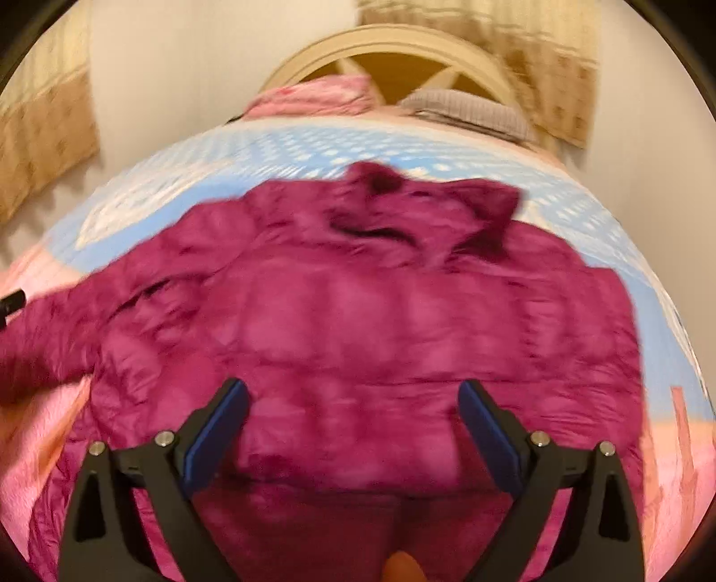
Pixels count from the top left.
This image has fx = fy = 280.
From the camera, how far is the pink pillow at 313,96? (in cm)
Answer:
Its depth is about 92.6 cm.
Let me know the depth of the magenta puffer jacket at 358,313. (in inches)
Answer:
Approximately 6.2 in.
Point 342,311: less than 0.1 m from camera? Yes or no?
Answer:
no
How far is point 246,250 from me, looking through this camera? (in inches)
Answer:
About 7.9 in from the camera.
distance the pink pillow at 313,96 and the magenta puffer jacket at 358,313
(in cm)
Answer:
Roughly 120.2 cm.
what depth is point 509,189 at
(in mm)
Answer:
The camera is 235 mm from point 509,189.
